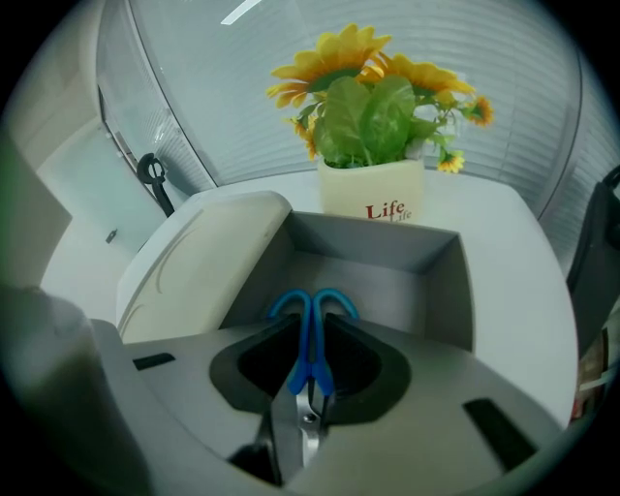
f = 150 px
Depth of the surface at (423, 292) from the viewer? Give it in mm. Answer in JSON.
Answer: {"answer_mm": 103}
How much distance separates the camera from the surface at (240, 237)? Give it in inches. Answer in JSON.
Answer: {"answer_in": 4.0}
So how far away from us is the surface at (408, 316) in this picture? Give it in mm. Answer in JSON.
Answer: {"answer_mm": 97}
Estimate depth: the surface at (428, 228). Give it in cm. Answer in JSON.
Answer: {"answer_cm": 8.0}
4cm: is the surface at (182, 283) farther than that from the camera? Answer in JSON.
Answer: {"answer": true}
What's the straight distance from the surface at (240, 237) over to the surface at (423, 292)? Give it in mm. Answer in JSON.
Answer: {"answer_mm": 153}
